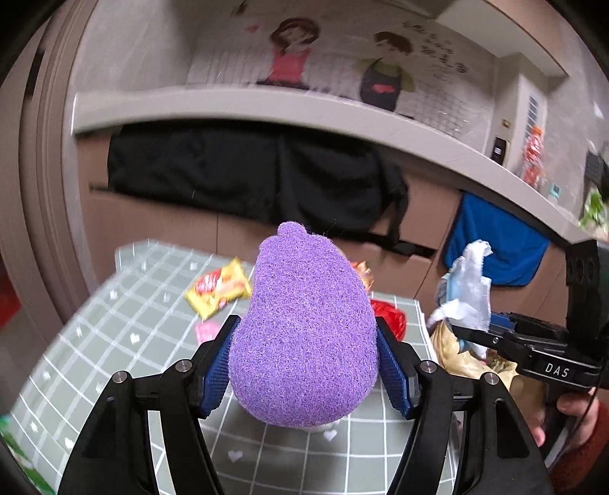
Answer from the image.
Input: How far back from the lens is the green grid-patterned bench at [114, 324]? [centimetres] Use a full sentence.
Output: Seen from the camera, the green grid-patterned bench at [114, 324] lies at a depth of 25.7 cm.
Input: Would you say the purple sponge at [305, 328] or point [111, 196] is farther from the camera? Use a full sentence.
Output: In terms of distance to the camera, between the purple sponge at [305, 328] and point [111, 196] the larger belongs to point [111, 196].
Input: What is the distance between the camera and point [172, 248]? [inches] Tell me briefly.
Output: The depth of point [172, 248] is 18.0 in.
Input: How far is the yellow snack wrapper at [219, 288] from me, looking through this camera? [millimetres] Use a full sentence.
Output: The yellow snack wrapper at [219, 288] lies at roughly 366 mm from the camera.
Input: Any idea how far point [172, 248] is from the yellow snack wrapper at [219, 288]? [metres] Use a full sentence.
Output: The direct distance between point [172, 248] and the yellow snack wrapper at [219, 288] works out to 0.190 m.
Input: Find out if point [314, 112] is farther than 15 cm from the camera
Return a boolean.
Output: True
